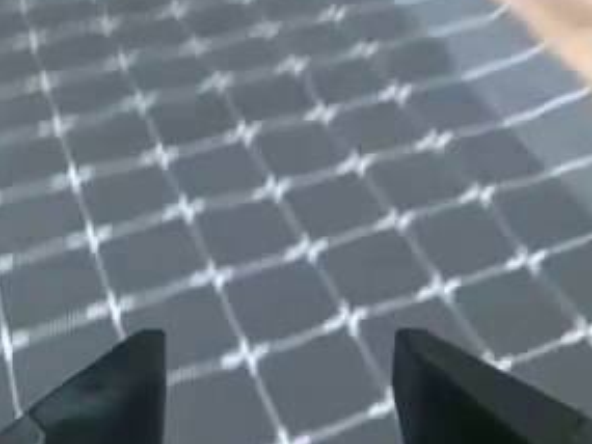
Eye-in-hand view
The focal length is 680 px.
point 160,30 range from camera - 12.2 inches.
d_depth(point 300,281, point 7,370) - 1.2 inches.
front-most of point 306,171, point 154,370 - Point 154,370.
distance from the towel at pixel 84,142 to point 254,34 - 3.9 inches.
viewer distance to the towel at pixel 84,142 - 10.2 inches.
point 335,216 camera distance - 9.6 inches.
point 254,34 observed depth - 12.3 inches.
